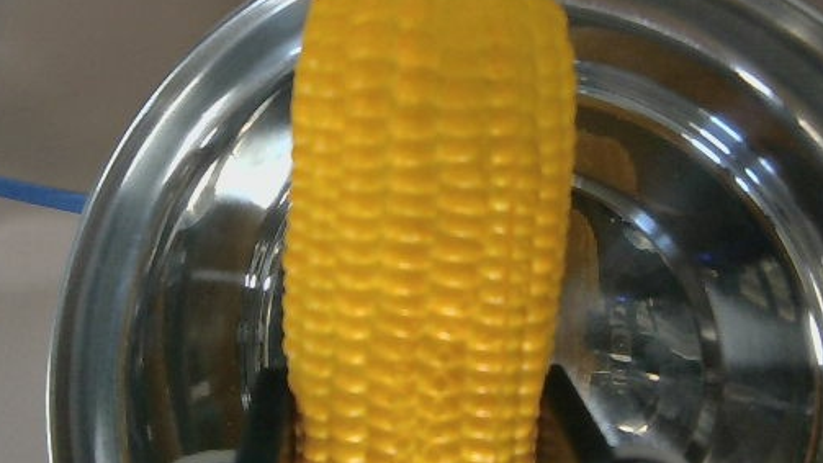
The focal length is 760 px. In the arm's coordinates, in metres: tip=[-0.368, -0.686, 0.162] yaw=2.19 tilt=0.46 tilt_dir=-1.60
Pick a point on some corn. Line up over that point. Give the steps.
Corn: pixel (427, 236)
Where the gripper would land: (408, 410)
Gap right in the picture ~ 0.014 m
Gap up in the picture ~ 0.035 m
Picture right, in the arm's axes = (cos(yaw), sin(yaw)) = (cos(2.19), sin(2.19)) = (-0.580, 0.814)
Picture up, in the arm's axes = (-sin(yaw), cos(yaw)) = (-0.814, -0.580)
Move = gap right * picture right + gap up * picture up = 0.014 * (-0.580, 0.814) + 0.035 * (-0.814, -0.580) = (-0.037, -0.009) m
Goal = tip + move = (-0.368, -0.686) + (-0.037, -0.009) = (-0.405, -0.695) m
Length of the move = sqrt((-0.037)**2 + (-0.009)**2) = 0.038 m
Lined up before moving (within 0.02 m)? 0.038 >= 0.02, so no
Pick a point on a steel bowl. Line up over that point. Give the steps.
Steel bowl: pixel (118, 285)
Where the gripper would land: (408, 410)
Gap right in the picture ~ -0.105 m
Gap up in the picture ~ 0.025 m
Picture right, in the arm's axes = (cos(yaw), sin(yaw)) = (cos(2.19), sin(2.19)) = (-0.580, 0.814)
Picture up, in the arm's axes = (-sin(yaw), cos(yaw)) = (-0.814, -0.580)
Move = gap right * picture right + gap up * picture up = -0.105 * (-0.580, 0.814) + 0.025 * (-0.814, -0.580) = (0.041, -0.100) m
Goal = tip + move = (-0.368, -0.686) + (0.041, -0.100) = (-0.327, -0.786) m
Length of the move = sqrt(0.041**2 + (-0.100)**2) = 0.108 m
Lined up before moving (within 0.02 m)? 0.108 >= 0.02, so no
